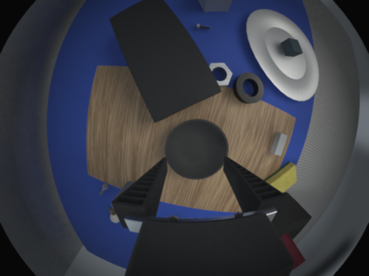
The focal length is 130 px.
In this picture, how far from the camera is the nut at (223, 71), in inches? About 7.2 in.
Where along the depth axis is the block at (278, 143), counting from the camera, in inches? About 7.9 in.
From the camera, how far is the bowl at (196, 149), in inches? About 8.7 in.
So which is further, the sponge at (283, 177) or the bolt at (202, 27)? The sponge.
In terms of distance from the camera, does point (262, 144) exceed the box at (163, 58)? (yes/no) Yes.
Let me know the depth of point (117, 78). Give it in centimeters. About 19.8 cm.
